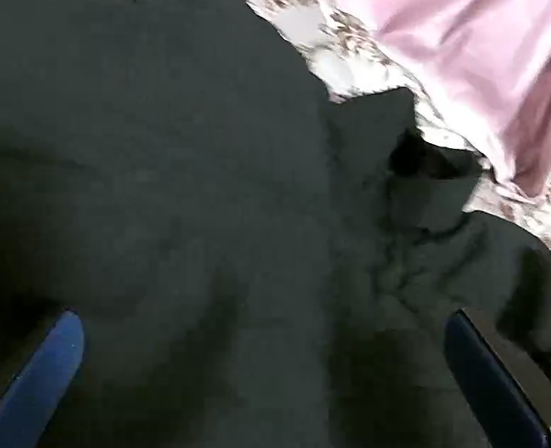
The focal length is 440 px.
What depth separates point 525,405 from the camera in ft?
0.235

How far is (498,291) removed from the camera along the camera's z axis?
1.283 feet

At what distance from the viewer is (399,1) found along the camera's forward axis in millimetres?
940

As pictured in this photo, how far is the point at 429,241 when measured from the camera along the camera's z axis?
41.2cm

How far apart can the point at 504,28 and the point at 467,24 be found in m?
0.097

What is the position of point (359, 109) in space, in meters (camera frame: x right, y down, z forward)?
(0.075, -0.101, 0.376)

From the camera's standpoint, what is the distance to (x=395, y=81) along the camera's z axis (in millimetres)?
809

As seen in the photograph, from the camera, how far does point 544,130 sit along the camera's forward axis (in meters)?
1.012

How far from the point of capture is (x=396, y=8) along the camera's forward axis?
953 millimetres

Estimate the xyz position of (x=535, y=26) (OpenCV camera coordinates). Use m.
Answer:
(0.645, -0.466, 0.850)

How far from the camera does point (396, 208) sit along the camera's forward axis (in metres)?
0.420

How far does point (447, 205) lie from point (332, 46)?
288 mm

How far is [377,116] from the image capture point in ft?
1.251

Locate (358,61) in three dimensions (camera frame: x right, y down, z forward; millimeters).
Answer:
(153, -295, 751)
